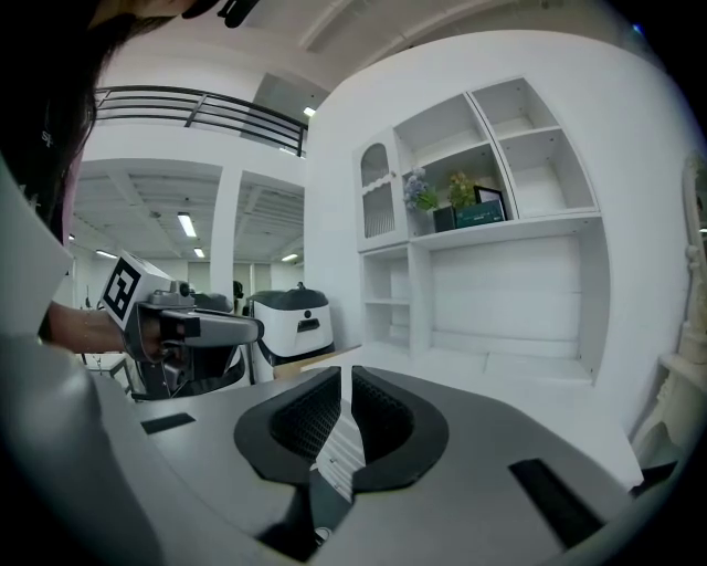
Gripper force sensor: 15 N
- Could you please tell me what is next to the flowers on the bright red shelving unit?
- The shelving unit is actually white, and a dark teal box sits by the flowers.
- The box at column 476, row 209 is how far from pixel column 338, row 272, in m?
- About 1.11 metres, straight-line.
- Which is at a greater distance from the camera, pixel column 319, row 139 or the box at column 476, row 209?
- That's pixel column 319, row 139.
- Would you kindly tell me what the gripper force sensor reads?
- The gripper force sensor reads 15 N.
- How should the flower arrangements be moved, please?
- Gently, holding them by their bases
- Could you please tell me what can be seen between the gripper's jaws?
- A pale, ribbed strip
